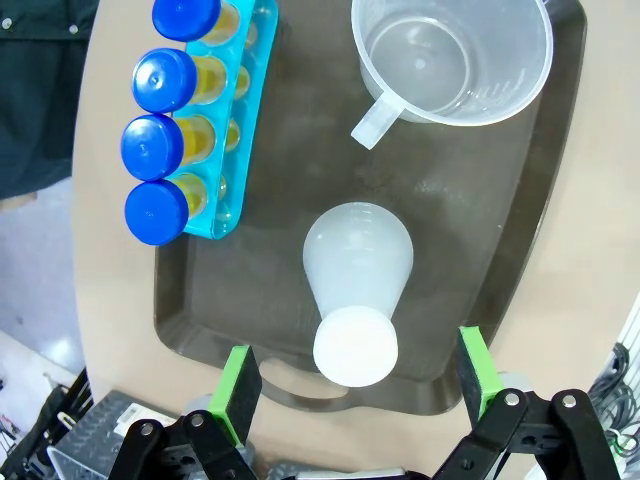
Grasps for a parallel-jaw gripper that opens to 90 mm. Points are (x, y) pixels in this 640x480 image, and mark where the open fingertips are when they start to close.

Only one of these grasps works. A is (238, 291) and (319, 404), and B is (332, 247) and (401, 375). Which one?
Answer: B

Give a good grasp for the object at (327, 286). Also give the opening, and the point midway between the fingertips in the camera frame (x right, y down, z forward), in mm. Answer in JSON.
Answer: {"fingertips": [[301, 340], [412, 302]], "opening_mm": 61, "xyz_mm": [17, 39, 181]}

